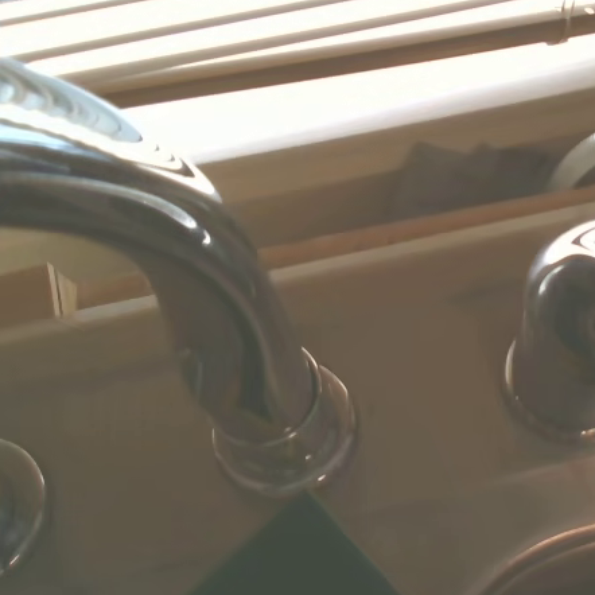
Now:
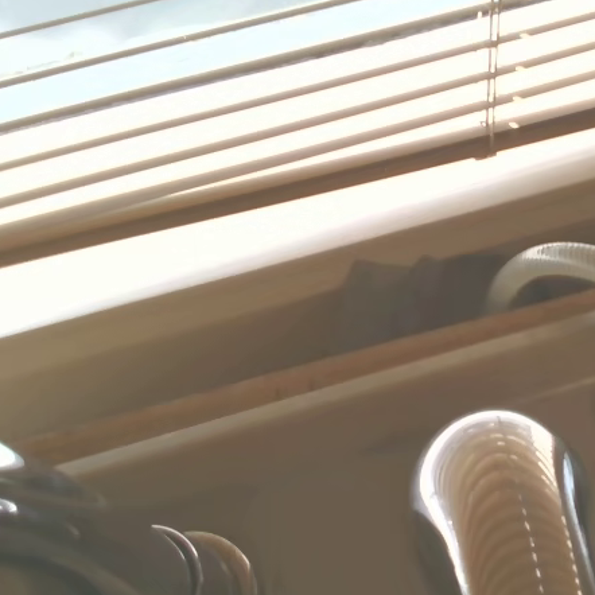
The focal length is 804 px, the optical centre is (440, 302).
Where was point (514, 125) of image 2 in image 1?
[590, 11]
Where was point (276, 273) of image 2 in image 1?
[340, 148]
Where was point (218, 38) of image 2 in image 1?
out of view
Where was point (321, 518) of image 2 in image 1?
[411, 358]
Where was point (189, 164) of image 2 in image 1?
[275, 21]
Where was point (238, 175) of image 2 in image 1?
[321, 38]
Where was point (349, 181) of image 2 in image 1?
[424, 55]
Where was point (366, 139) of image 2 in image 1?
[449, 11]
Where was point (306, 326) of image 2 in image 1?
[359, 207]
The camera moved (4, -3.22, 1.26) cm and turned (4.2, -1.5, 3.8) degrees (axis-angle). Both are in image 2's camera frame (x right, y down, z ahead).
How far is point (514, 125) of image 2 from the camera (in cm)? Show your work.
Match in image 1: (590, 11)
Lens distortion: small
Without the rotation = (590, 11) rotated by (-4.2, 1.5, -3.8) degrees = (591, 65)
Parallax in x = 591 - 514 = 77 px
Pixels from centre = 591 - 440 = 151 px
Depth = (focal length * move right - pixels from centre * move ahead) / parallax = (804 * 4 - 151 * 1.26) / 77 = (3216 - 190.26) / 77 = 3025.74 / 77 = 39.3 cm
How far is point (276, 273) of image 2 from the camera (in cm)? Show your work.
Match in image 1: (340, 148)
Lens distortion: small
Without the rotation = (340, 148) rotated by (-4.2, 1.5, -3.8) degrees = (354, 215)
Parallax in x = 354 - 276 = 78 px
Pixels from centre = 354 - 440 = -86 px
Depth = (focal length * move right - pixels from centre * move ahead) / parallax = (804 * 4 - (-86) * 1.26) / 78 = (3216 - (-108.36)) / 78 = 3324.36 / 78 = 42.6 cm
